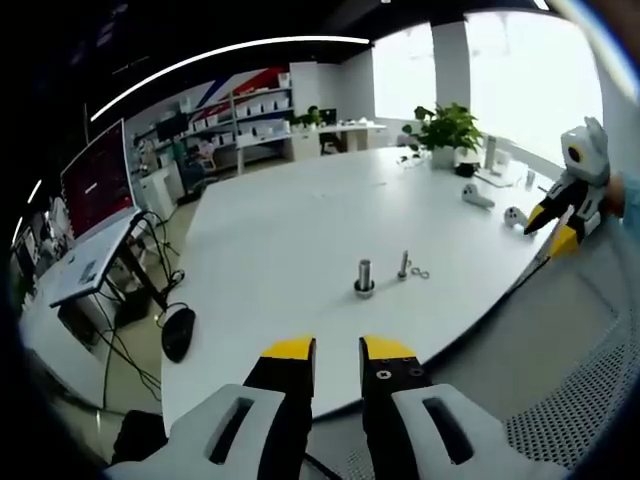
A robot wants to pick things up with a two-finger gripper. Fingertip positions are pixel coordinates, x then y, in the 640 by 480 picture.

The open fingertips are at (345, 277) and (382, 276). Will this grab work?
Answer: Yes

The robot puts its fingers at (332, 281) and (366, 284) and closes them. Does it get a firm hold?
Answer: No

